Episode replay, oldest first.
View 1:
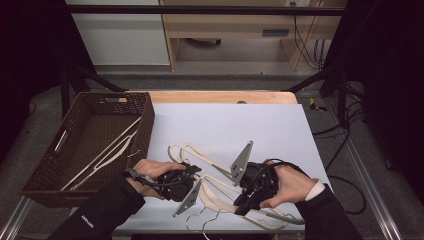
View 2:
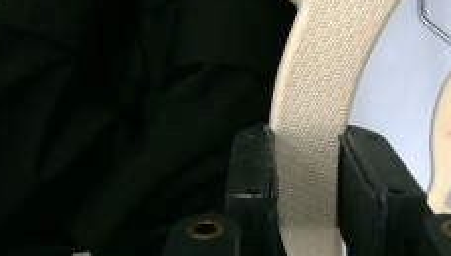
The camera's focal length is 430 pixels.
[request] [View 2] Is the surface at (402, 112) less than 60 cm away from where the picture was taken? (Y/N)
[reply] Y
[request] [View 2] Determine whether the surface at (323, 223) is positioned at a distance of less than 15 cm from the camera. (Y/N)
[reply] Y
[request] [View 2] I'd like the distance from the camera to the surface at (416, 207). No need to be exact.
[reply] 7 cm
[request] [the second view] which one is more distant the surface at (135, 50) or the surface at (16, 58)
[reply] the surface at (135, 50)
